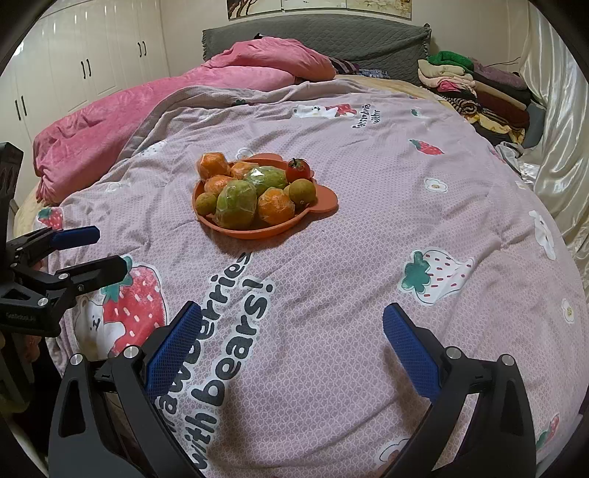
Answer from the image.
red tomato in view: Yes
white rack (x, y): Can't see any white rack
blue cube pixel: Not in the image
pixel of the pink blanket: (147, 103)
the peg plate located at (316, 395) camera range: No peg plate in this image
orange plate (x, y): (327, 206)
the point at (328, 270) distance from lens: 17 cm
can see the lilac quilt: Yes
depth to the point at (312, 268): 18 cm
